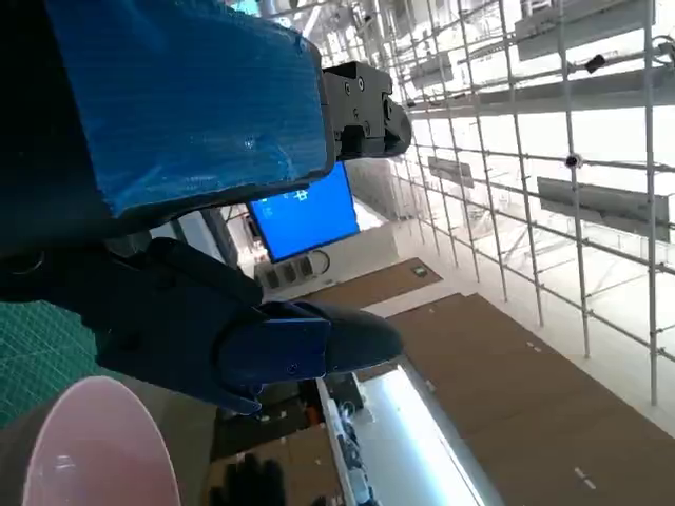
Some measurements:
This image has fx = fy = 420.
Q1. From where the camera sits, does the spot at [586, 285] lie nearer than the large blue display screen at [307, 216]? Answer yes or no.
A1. No

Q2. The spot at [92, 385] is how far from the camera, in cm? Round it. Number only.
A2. 31

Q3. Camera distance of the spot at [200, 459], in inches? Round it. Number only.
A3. 94

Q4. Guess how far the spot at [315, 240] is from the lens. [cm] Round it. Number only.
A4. 153

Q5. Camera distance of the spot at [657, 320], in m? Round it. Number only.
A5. 2.75

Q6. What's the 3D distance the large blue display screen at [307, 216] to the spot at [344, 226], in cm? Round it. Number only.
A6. 15

